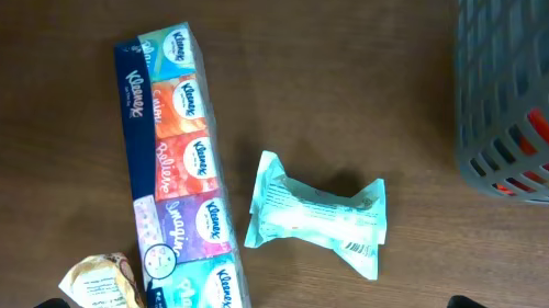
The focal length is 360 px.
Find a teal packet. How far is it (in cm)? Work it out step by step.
Pixel: (297, 212)
Edges: (252, 199), (386, 231)
Size in pixels = sqrt((386 - 252)^2 + (231 - 199)^2) = 138 px
Real size: about 11.5 cm
Depth = focal length * real size / size in pixels = 360 * 11.5 / 138 = 30.0 cm
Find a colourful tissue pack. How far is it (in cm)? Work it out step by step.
Pixel: (194, 283)
Edges: (131, 189), (219, 172)
Size in pixels = sqrt((219 - 131)^2 + (189 - 172)^2) = 90 px
Real size: about 7.4 cm
Depth = focal length * real size / size in pixels = 360 * 7.4 / 90 = 29.6 cm
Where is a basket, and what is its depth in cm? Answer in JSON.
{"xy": [536, 48], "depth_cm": 17.6}
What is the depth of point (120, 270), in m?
0.268
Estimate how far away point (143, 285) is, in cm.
32.5
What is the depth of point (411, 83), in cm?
35.1
